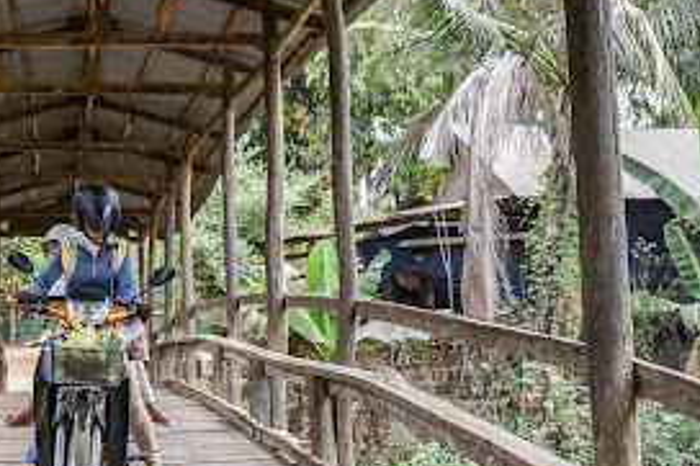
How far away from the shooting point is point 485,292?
9.49 m

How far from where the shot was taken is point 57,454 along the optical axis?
12.2ft

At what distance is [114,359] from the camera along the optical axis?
3645 mm

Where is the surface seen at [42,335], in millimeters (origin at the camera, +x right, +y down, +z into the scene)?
(-1467, 491, 3882)

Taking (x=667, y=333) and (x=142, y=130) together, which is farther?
(x=142, y=130)

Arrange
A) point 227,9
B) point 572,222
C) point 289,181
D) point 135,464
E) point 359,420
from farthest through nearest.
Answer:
point 289,181 → point 359,420 → point 572,222 → point 227,9 → point 135,464

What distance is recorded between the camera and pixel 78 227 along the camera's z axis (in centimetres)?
383

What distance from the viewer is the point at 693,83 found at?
1024 centimetres

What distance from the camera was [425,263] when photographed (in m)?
13.8

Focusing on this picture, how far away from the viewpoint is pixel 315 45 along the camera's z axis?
7.00m

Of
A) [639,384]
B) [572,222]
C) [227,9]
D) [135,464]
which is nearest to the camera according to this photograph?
[639,384]

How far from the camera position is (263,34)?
7.03m

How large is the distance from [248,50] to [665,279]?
5.36 metres

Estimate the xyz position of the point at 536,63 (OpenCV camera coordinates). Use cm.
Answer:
(190, -178, 928)

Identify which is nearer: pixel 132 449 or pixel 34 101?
pixel 132 449

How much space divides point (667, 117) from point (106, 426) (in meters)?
9.97

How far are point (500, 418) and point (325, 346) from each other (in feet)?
7.75

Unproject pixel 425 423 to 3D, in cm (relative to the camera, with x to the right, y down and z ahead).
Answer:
(26, 70, 319)

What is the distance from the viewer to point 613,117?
2764mm

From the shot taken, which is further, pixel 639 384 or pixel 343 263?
pixel 343 263

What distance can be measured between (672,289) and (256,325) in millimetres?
5506

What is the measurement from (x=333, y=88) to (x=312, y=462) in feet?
8.05

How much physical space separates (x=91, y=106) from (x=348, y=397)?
241 inches
